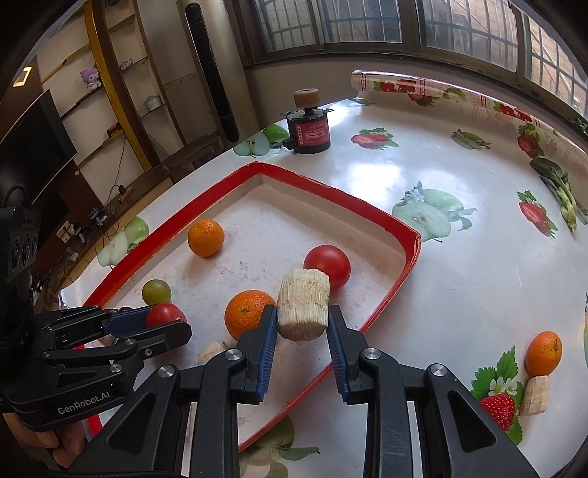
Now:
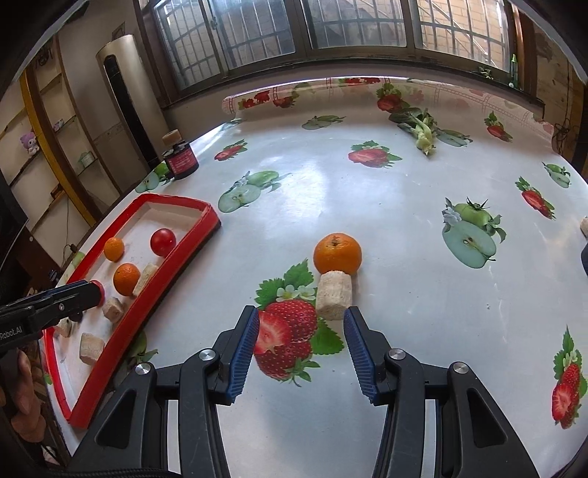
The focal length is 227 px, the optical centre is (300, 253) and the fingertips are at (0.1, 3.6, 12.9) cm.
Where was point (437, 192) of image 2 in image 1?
[580, 286]
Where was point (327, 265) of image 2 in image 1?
[544, 368]
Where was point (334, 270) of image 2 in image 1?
[548, 374]
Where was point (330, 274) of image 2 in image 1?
[545, 378]
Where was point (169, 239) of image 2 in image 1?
[345, 270]
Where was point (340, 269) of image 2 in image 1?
[548, 372]
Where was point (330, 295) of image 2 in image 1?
[544, 401]
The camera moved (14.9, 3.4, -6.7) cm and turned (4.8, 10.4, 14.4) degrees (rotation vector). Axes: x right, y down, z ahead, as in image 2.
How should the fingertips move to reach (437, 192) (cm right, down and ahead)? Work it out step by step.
In image 1: (580, 286)
Lens distortion: too large to triangulate
Depth ≈ 21.6 cm
Right of the camera ≈ 15.6 cm
Down from the camera ≈ -6.9 cm
From the fingertips = (right, down, depth) − fingertips = (15.6, -6.9, 21.6) − (0.1, 3.6, 12.9) = (15.5, -10.5, 8.7) cm
Between the fingers? no
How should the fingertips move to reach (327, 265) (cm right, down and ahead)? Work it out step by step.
In image 1: (544, 368)
Lens distortion: too large to triangulate
Depth ≈ 15.8 cm
Right of the camera = (x − centre x) × depth / focal length = (327 − 300) × 15.8 / 227 = 1.9 cm
Down from the camera = (y − centre y) × depth / focal length = (265 − 253) × 15.8 / 227 = 0.8 cm
From the fingertips = (right, down, depth) − fingertips = (1.9, 0.8, 15.8) − (0.1, 3.6, 12.9) = (1.8, -2.8, 2.9) cm
Between the fingers? no
